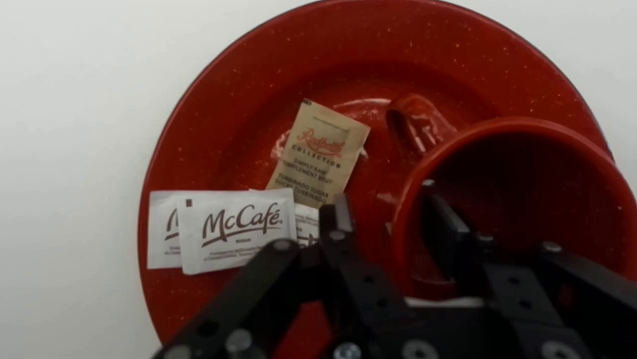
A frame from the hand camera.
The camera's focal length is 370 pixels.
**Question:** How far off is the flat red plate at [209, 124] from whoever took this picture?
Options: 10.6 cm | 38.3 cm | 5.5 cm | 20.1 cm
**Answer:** 20.1 cm

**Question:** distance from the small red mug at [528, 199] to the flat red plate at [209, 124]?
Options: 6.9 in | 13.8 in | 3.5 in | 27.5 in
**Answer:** 6.9 in

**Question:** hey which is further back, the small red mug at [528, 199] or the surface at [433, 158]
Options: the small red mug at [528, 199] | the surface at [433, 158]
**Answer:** the small red mug at [528, 199]

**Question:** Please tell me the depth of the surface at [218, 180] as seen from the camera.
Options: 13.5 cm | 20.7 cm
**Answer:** 20.7 cm

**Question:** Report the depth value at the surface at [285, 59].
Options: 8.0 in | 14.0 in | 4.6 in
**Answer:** 8.0 in

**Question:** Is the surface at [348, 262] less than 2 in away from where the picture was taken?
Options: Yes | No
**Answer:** No

